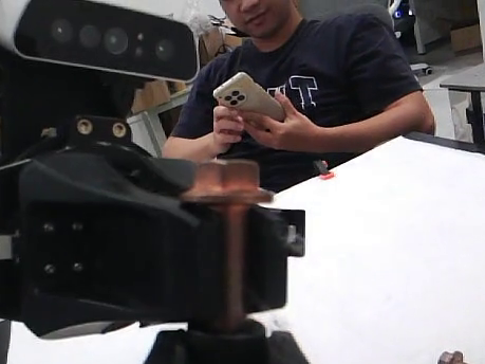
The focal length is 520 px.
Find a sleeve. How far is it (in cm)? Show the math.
Pixel: (380, 76)
Endpoints: (355, 27), (394, 102)
Span in the image = sqrt((394 - 355)^2 + (102 - 27)^2) = 85 px
Real span ≈ 17.4 cm
Distance = focal length * real span / span in the image = 520 * 17.4 / 85 = 106.4 cm
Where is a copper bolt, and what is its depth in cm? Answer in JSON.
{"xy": [450, 363], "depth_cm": 34.5}
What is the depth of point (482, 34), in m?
3.079
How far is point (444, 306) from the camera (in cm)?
41.7
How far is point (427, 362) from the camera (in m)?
0.370
